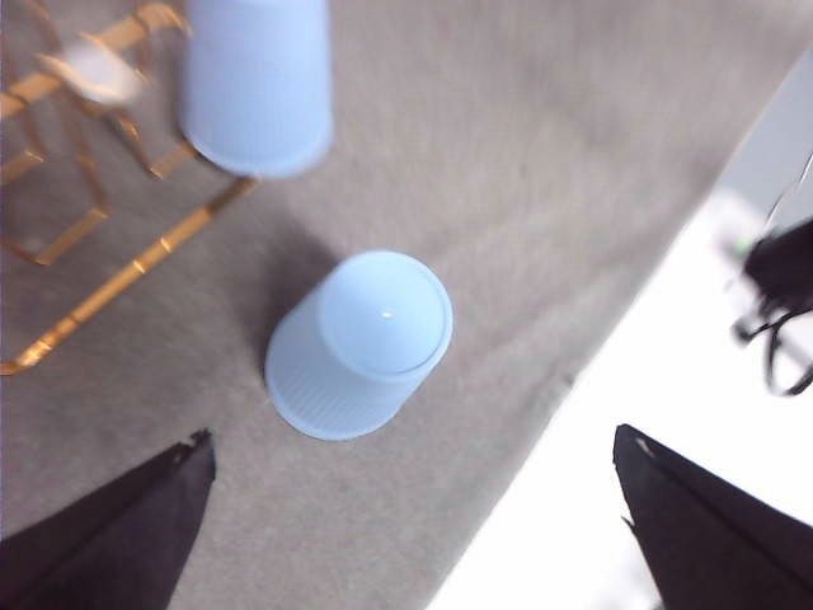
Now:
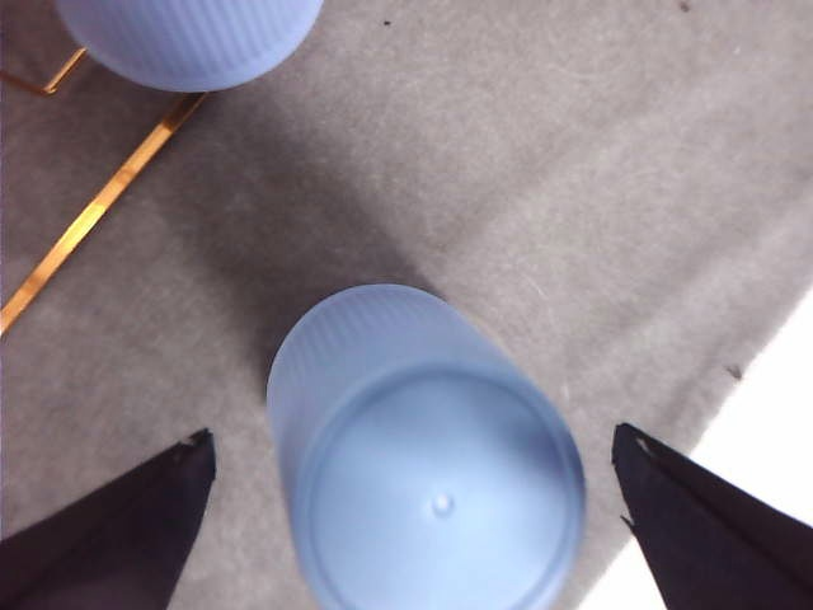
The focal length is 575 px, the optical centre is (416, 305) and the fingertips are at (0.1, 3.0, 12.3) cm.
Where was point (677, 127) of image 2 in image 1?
[523, 233]
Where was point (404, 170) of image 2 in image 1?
[360, 240]
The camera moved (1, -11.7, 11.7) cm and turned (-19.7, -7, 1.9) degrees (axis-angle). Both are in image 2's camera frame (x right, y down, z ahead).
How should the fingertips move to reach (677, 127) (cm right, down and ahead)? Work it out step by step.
Same point in image 1: (523, 233)
Lens distortion: small
With the camera's turn undone = (523, 233) rotated by (19.7, 7, -1.9) degrees = (609, 2)
Parallax in y = 2 − 127 = -125 px
Pixels from centre = 2 − 305 = -303 px
Depth = (focal length × move down − pixels from centre × move ahead) ÷ parallax = (575 × (-11.7) − (-303) × 11.7) ÷ (-125) = (-6727.5 − (-3545.1)) ÷ (-125) = -3182.4 ÷ (-125) = 25.5 cm
Right of the camera = (x − centre x) × depth ÷ focal length = (677 − 416) × 25.5 ÷ 575 = 11.6 cm
Down from the camera = (y − centre y) × depth ÷ focal length = (127 − 305) × 25.5 ÷ 575 = -7.9 cm
From the fingertips = (right, down, depth) − fingertips = (11.6, -7.9, 25.5) − (0.1, 3.0, 12.3) = (11.5, -10.9, 13.2) cm
Is that point where the fingertips would close? no
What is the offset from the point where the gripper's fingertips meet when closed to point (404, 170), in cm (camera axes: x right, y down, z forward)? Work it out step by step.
Same point in image 1: (360, 240)
Lens distortion: small
With the camera's turn undone = (360, 240) rotated by (19.7, 7, -1.9) degrees = (423, 24)
Parallax in y = 24 − 170 = -146 px
Pixels from centre = 24 − 305 = -281 px
Depth = (focal length × move down − pixels from centre × move ahead) ÷ parallax = (575 × (-11.7) − (-281) × 11.7) ÷ (-146) = (-6727.5 − (-3287.7)) ÷ (-146) = -3439.8 ÷ (-146) = 23.6 cm
Right of the camera = (x − centre x) × depth ÷ focal length = (404 − 416) × 23.6 ÷ 575 = -0.5 cm
Down from the camera = (y − centre y) × depth ÷ focal length = (170 − 305) × 23.6 ÷ 575 = -5.5 cm
From the fingertips = (right, down, depth) − fingertips = (-0.5, -5.5, 23.6) − (0.1, 3.0, 12.3) = (-0.6, -8.5, 11.3) cm
Is that point where the fingertips would close? no
